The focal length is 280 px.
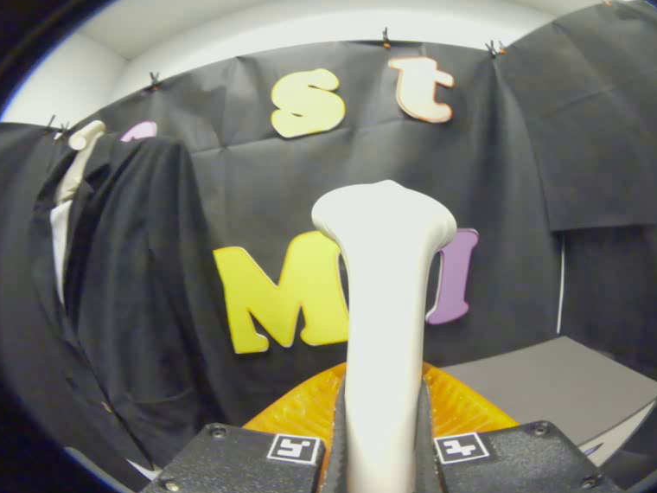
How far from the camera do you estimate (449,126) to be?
65.2cm

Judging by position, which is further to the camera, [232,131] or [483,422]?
[232,131]

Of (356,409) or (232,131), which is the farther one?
(232,131)

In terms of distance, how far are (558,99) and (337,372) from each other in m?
0.837

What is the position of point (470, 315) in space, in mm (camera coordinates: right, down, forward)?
(412, 236, 723)

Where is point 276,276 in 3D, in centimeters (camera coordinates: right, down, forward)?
(-12.9, 8.1, 66.9)

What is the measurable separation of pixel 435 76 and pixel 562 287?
2.727 ft

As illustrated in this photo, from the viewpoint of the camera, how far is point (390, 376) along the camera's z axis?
10.4 cm

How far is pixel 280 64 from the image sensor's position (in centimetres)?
70.0

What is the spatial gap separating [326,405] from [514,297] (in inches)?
30.79

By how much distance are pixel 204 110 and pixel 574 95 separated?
3.477 ft

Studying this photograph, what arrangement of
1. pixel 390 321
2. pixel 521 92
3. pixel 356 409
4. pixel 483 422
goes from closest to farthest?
pixel 483 422 → pixel 356 409 → pixel 390 321 → pixel 521 92

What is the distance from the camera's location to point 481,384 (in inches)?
14.84

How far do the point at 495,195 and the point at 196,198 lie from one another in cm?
71.6

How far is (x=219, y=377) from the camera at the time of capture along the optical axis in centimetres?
28.9

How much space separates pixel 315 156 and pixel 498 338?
0.803 meters

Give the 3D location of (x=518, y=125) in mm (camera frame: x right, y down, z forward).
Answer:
(524, -416, 594)

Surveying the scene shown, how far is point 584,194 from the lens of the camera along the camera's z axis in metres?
0.446

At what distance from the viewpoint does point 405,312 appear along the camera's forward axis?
12.3 cm

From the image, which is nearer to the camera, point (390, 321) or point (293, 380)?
point (390, 321)

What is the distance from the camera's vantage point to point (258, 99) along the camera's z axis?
2.307 ft

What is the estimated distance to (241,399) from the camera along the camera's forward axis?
0.296m

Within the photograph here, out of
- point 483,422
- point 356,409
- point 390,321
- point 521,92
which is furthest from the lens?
point 521,92
